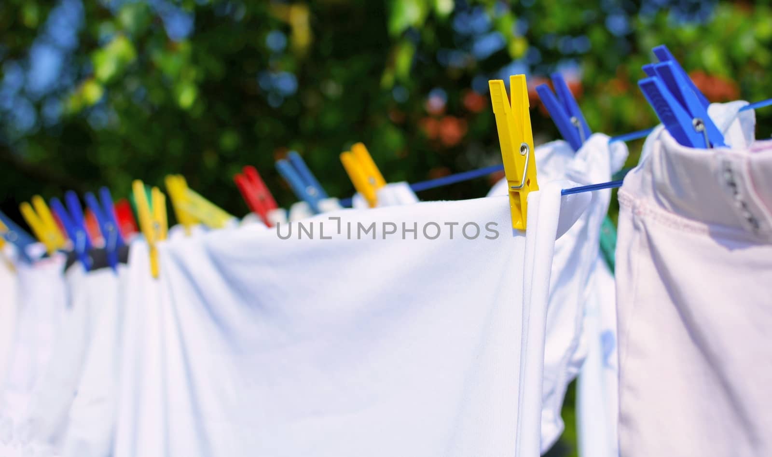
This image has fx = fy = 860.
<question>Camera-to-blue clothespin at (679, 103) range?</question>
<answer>Roughly 42.7 cm.</answer>
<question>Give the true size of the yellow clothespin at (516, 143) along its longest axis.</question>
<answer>7.7 cm, roughly.</answer>
